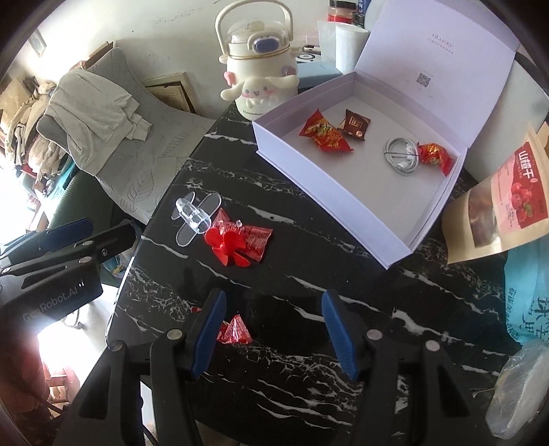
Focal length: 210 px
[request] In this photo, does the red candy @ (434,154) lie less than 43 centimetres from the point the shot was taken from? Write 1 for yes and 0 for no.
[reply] 1
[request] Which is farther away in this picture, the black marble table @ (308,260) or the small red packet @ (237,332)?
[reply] The black marble table
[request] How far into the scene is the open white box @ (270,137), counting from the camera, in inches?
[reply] 8.2 inches
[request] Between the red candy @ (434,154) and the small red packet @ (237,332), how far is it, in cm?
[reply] 32.4 centimetres
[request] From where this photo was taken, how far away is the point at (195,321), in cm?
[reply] 8.5 centimetres
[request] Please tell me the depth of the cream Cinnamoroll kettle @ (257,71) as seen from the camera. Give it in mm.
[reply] 191 millimetres
